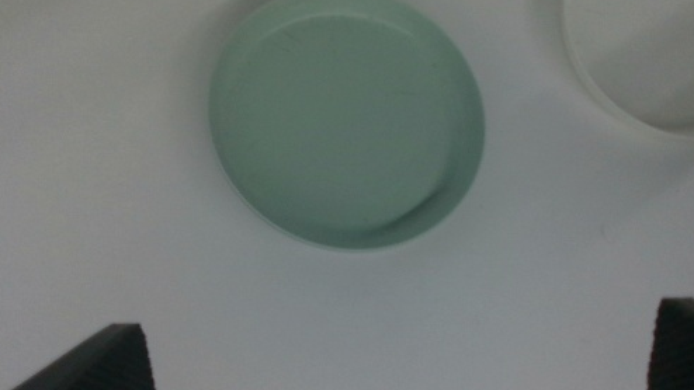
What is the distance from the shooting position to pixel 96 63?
0.413m

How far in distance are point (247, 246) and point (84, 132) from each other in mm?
121

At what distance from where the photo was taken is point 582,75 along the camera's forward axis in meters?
0.478

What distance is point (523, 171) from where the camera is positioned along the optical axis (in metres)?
0.453

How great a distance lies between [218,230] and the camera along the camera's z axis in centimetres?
39.9

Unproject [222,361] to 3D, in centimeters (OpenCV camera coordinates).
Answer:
(-7.3, 9.9, 37.9)

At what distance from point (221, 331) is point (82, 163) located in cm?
13.3

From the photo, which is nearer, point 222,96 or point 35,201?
point 35,201

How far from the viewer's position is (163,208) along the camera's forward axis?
39.7 cm

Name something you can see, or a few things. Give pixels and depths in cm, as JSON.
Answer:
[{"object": "green bowl", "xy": [346, 117], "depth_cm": 44.5}]

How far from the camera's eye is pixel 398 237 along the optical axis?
41.5 cm

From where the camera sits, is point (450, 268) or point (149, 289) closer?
point (149, 289)

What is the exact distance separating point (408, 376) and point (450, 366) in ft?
0.094

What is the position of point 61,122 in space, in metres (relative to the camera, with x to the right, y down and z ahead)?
(-0.174, -0.044, 0.399)

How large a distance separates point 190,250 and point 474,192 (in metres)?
0.195

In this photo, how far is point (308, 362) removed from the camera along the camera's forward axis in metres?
0.388

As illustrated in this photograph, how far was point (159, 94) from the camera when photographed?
41.5 cm

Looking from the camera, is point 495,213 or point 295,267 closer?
point 295,267
